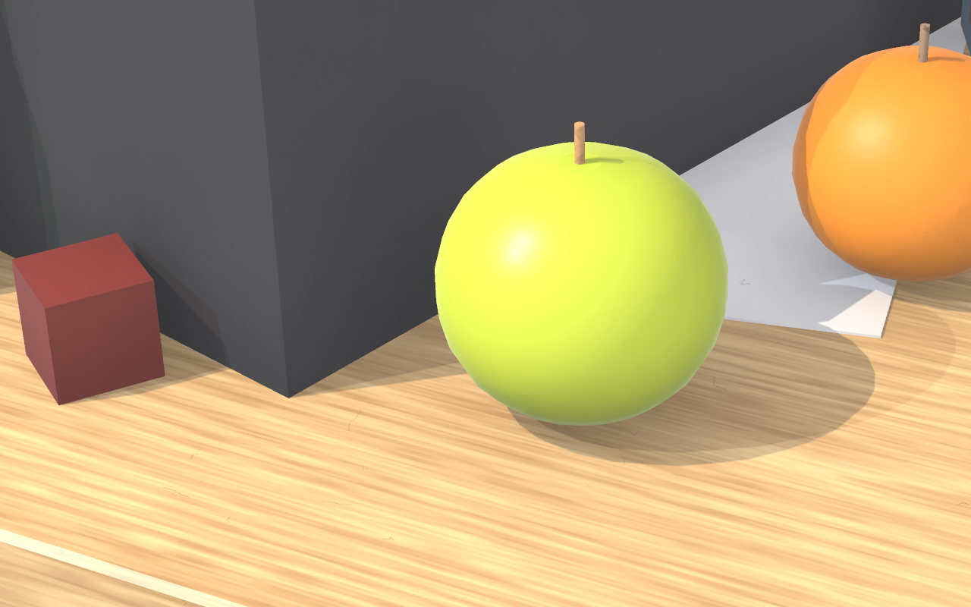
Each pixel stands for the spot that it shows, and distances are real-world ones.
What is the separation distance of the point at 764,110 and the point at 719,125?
2.3 cm

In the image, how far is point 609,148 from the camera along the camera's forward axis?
1.863 feet

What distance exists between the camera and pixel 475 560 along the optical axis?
21.01 inches

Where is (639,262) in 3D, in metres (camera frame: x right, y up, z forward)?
(0.036, 0.010, 0.542)

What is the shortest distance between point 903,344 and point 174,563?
202mm

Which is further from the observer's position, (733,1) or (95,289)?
(733,1)

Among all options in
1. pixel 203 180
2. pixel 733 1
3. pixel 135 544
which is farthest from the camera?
pixel 733 1

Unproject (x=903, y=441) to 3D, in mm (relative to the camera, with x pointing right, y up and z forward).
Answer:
(103, -34, 570)

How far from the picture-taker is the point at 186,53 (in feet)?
1.860

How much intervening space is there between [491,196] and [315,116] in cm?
4.9

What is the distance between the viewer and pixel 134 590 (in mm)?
534

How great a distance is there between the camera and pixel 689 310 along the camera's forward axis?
54.9cm

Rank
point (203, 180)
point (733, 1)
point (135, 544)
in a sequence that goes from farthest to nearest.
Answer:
point (733, 1)
point (203, 180)
point (135, 544)

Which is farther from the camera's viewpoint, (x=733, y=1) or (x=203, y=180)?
(x=733, y=1)

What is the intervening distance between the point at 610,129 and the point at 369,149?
0.099m

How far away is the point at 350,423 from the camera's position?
23.02 inches

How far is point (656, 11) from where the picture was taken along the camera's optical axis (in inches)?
25.94

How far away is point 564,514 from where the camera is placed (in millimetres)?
548

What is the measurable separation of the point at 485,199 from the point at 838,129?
108 millimetres

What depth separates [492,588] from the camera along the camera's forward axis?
20.64 inches

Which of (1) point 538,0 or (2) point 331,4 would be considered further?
(1) point 538,0

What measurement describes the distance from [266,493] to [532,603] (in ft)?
0.256

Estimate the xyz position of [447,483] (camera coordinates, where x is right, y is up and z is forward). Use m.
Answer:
(-0.009, -0.043, 0.560)
